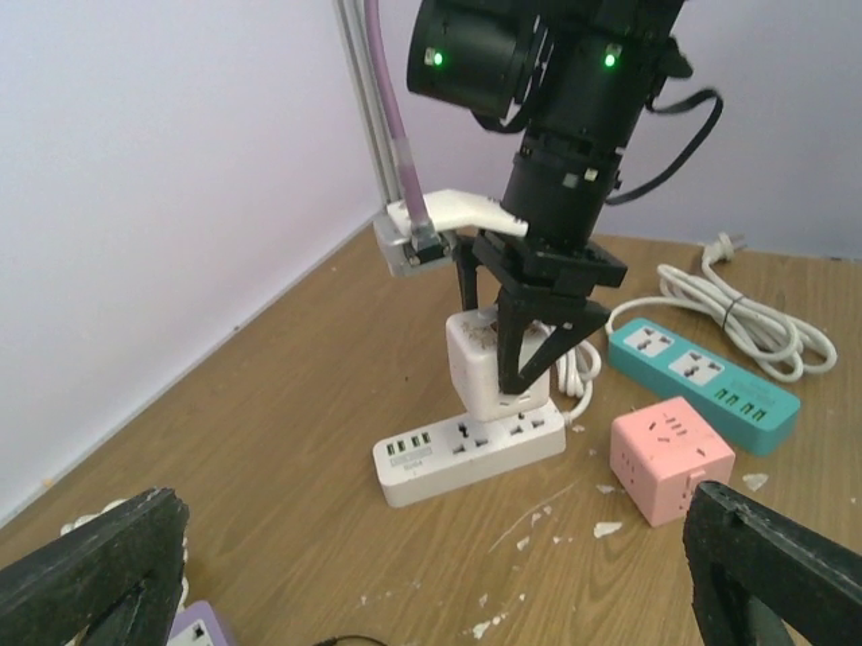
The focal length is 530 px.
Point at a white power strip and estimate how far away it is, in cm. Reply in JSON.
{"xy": [445, 456], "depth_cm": 42.5}
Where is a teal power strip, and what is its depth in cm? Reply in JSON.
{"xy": [752, 413], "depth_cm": 40.5}
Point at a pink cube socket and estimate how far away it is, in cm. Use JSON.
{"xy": [666, 450], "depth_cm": 36.0}
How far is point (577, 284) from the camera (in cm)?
28.8
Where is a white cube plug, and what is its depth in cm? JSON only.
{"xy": [472, 330], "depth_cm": 34.5}
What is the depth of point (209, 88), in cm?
60.8
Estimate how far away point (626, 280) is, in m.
0.616
